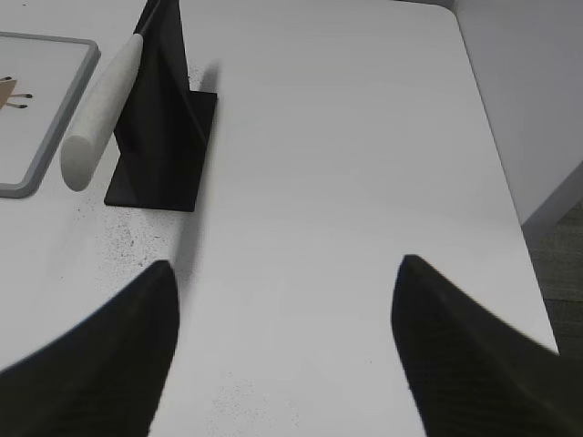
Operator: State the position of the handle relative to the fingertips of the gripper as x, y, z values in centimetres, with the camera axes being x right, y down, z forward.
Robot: [-11.1, -7.2, 13.5]
